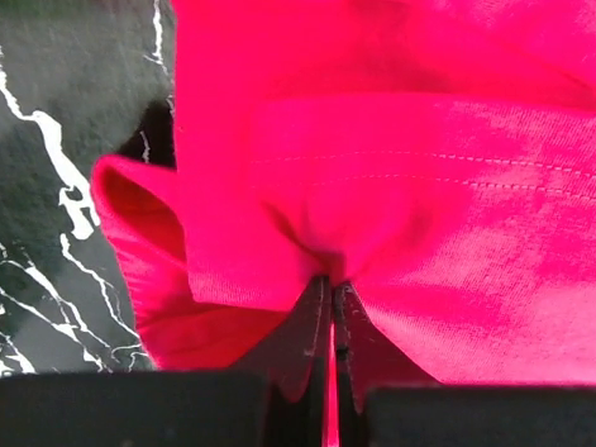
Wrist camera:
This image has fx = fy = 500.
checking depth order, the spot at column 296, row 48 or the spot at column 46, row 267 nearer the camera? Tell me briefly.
Closer: the spot at column 296, row 48
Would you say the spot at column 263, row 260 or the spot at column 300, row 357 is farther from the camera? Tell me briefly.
That's the spot at column 263, row 260.
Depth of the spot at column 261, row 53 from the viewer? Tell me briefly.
Maybe 13.4 cm.
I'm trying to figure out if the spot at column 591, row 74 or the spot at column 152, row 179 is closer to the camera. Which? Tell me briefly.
The spot at column 591, row 74.
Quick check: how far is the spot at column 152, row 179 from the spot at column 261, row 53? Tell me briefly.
It's about 4.9 cm.
